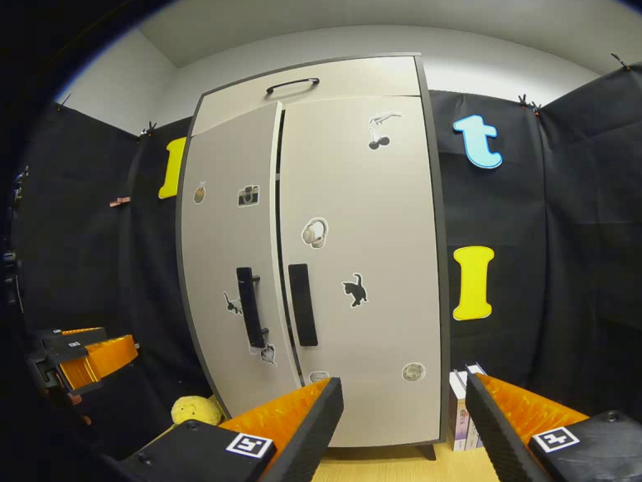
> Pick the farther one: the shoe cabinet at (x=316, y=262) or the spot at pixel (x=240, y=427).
The shoe cabinet at (x=316, y=262)
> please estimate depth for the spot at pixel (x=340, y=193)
Approx. 0.418 m
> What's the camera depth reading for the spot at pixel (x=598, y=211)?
Approx. 0.561 m
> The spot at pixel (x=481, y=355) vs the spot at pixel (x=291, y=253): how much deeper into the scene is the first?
Approx. 0.459 m
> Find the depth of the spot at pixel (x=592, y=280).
Approx. 0.585 m
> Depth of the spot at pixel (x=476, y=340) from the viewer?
Approx. 0.889 m
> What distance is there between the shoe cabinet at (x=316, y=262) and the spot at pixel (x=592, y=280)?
Approx. 1.014 m
